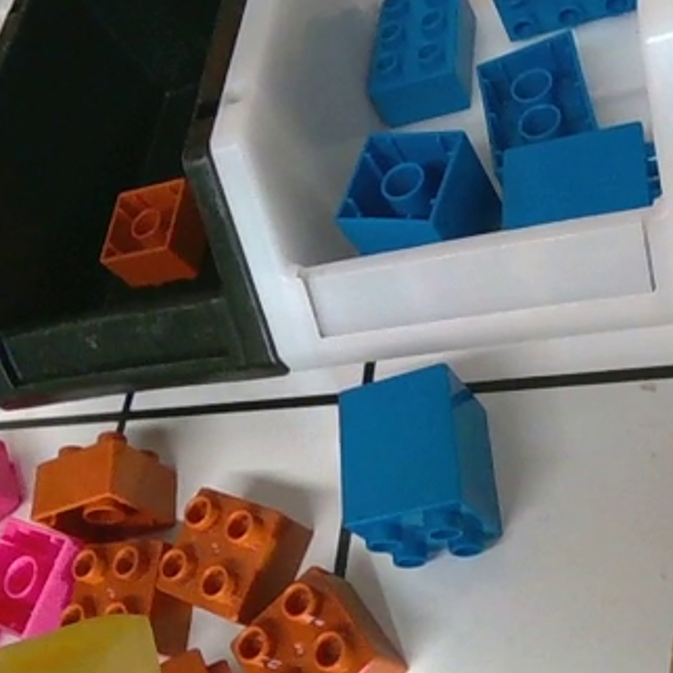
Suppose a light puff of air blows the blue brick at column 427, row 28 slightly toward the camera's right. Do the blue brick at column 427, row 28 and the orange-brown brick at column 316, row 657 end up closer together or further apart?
further apart

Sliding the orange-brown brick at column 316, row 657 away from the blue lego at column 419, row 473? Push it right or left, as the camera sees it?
left

